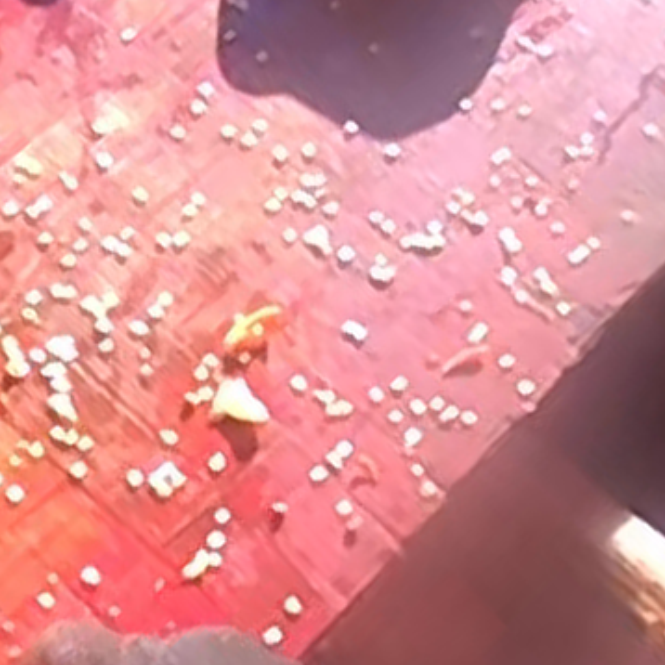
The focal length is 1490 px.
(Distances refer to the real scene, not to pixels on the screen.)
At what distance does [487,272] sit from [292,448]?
0.296ft

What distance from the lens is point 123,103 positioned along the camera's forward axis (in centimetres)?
51.7

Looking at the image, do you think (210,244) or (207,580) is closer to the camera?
(207,580)

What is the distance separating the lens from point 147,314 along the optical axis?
1.587 feet

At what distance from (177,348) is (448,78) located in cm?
14.2

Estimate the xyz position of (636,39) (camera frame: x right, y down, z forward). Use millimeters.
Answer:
(110, -106, 537)

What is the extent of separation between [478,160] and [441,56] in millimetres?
48

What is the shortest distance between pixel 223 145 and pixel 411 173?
0.215 ft

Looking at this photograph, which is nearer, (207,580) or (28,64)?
(207,580)

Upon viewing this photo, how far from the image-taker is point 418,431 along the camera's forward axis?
470 mm

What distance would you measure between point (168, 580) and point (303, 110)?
174 millimetres

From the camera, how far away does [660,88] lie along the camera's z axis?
1.733 ft

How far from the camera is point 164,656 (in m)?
0.349

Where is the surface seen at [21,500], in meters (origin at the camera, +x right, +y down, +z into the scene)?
(-0.095, 0.051, 0.455)

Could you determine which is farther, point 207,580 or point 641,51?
point 641,51

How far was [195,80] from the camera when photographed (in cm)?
52.3

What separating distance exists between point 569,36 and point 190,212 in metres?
0.154

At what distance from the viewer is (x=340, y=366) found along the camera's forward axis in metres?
0.478

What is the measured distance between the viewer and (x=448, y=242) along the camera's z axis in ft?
1.640

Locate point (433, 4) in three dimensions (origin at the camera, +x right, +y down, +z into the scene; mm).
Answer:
(37, -121, 547)

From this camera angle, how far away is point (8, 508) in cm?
45.3
